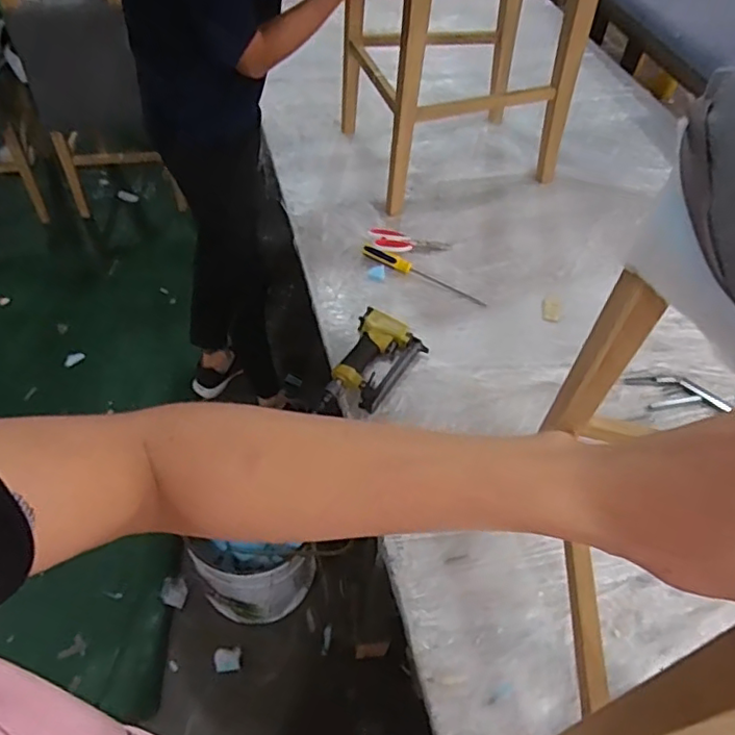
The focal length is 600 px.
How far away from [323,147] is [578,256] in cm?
69.8

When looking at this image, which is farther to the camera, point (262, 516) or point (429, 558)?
point (429, 558)

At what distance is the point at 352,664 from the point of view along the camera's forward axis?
1315mm

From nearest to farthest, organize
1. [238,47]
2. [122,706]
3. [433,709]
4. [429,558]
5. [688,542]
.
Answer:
[688,542] → [433,709] → [429,558] → [238,47] → [122,706]

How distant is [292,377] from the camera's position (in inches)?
73.13

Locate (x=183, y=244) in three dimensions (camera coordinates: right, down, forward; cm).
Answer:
(-62.9, -42.2, 206.9)

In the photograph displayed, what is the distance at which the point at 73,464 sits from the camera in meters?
0.267

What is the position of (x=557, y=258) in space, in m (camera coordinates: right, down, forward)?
(0.416, -0.238, 1.323)

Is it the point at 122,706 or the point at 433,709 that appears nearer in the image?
the point at 433,709

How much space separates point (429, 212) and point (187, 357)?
107.4 centimetres

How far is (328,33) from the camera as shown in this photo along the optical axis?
2.046 meters

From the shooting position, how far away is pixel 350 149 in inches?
61.75

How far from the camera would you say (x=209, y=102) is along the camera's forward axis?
1.140 m

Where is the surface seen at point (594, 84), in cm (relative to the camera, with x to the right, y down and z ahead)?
(71.7, -89.1, 190.6)

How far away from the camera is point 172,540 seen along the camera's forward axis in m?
1.429

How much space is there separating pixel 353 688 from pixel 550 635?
629 mm

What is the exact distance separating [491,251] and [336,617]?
89.9 cm

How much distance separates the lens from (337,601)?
1389mm

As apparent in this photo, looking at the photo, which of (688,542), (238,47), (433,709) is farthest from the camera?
(238,47)

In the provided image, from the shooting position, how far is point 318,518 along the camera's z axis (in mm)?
297

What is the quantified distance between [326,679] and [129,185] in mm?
1880

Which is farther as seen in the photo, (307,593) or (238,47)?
(307,593)

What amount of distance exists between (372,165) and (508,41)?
18.33 inches
